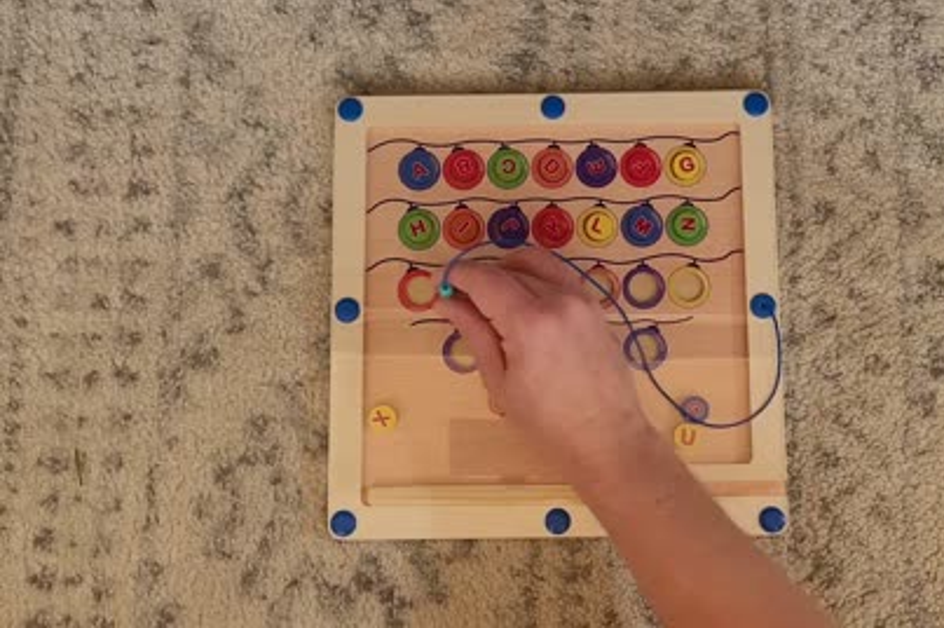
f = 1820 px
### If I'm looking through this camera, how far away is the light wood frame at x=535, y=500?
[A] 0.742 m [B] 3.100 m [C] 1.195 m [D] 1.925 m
C

